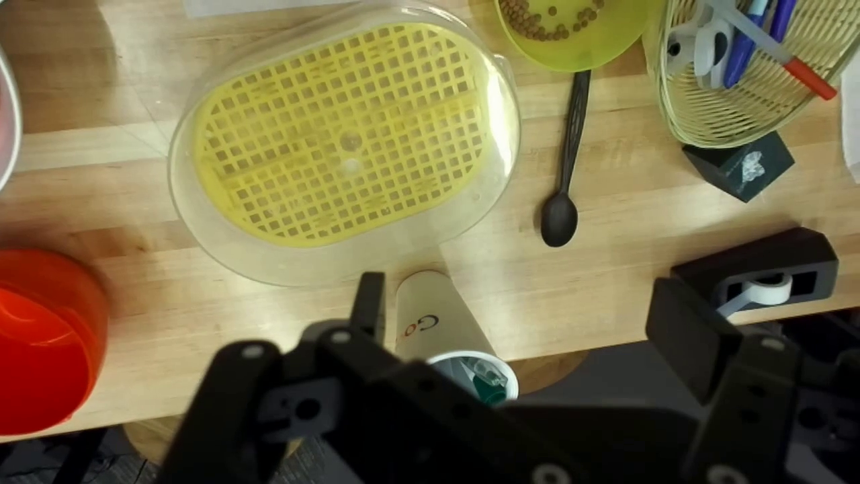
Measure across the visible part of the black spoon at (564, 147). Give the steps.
True size: about 13.6 cm
Opposite edges: (556, 246), (570, 89)
Size in pixels = sqrt((570 - 556)^2 + (246 - 89)^2) = 158 px
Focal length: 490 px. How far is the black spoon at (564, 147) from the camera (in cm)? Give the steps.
Depth = focal length * true size / size in pixels = 490 * 13.6 / 158 = 42.2 cm
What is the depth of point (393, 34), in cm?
34.7
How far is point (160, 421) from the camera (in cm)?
87.8
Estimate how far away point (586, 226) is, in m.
0.462
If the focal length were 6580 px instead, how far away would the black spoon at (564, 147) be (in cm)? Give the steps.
Depth = focal length * true size / size in pixels = 6580 * 13.6 / 158 = 566.4 cm
